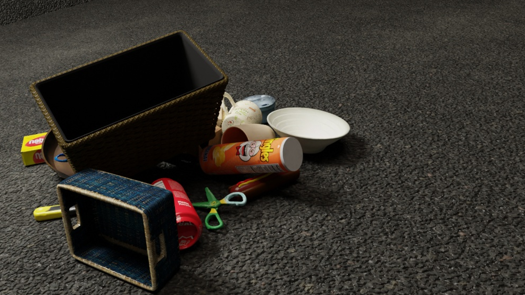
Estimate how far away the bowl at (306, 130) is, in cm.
107.0
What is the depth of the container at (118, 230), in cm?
76.8
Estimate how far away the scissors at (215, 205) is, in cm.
89.2
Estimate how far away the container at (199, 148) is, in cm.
111.1
